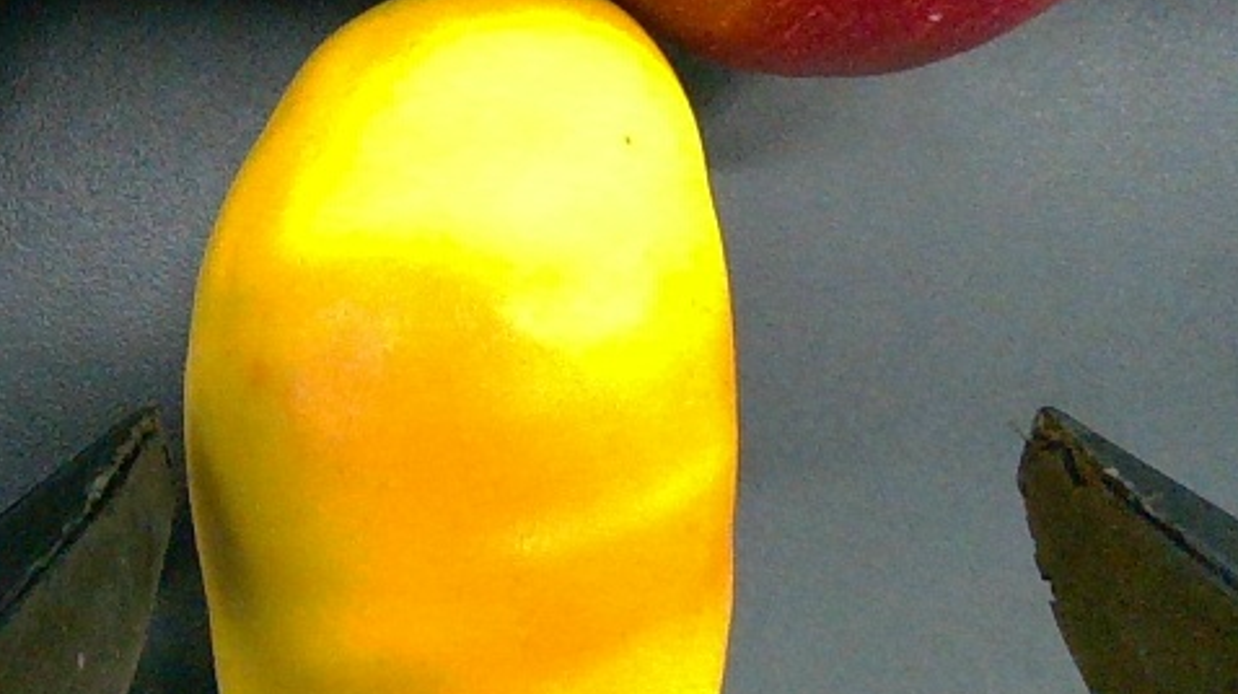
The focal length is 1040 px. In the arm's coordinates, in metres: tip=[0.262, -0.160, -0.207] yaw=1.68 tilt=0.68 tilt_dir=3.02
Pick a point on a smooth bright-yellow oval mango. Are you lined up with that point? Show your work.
Smooth bright-yellow oval mango: at (464, 400)
Going straight down, the gripper lands at: (574, 435)
Offset right in the picture ≈ -0.013 m
Offset up in the picture ≈ 0.004 m
Picture right, in the arm's axes = (cos(yaw), sin(yaw)) = (cos(1.68), sin(1.68)) = (-0.109, 0.994)
Picture up, in the arm's axes = (-sin(yaw), cos(yaw)) = (-0.994, -0.109)
Move = offset right × picture right + offset up × picture up = -0.013 × (-0.109, 0.994) + 0.004 × (-0.994, -0.109) = (-0.003, -0.013) m
Goal = tip + move = (0.262, -0.160) + (-0.003, -0.013) = (0.259, -0.173) m
Distance to move = √((-0.003)² + (-0.013)²) = 0.013 m
Lined up (within 0.02 m)? 0.013 < 0.02, so yes
